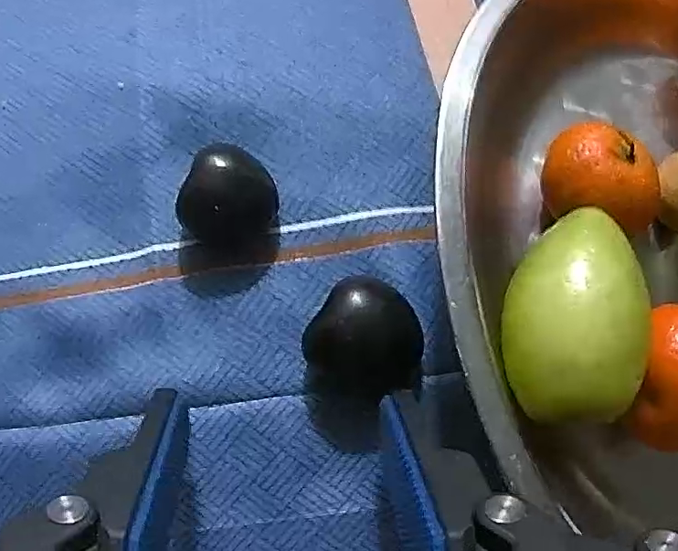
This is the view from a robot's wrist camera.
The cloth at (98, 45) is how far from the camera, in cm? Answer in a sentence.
Along the camera's viewing axis, the cloth at (98, 45) is 16.5 cm out.

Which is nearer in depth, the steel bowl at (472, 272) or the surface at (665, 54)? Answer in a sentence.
In the comparison between the steel bowl at (472, 272) and the surface at (665, 54), the closer to the camera is the steel bowl at (472, 272).

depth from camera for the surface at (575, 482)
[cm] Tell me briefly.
The depth at the surface at (575, 482) is 13.7 cm.

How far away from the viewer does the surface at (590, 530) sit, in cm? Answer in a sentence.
The photo places the surface at (590, 530) at a depth of 12.8 cm.

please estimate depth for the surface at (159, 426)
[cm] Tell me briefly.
The depth at the surface at (159, 426) is 9.8 cm.

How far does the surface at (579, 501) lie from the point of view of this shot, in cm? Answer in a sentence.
Looking through the camera, the surface at (579, 501) is about 13.2 cm away.

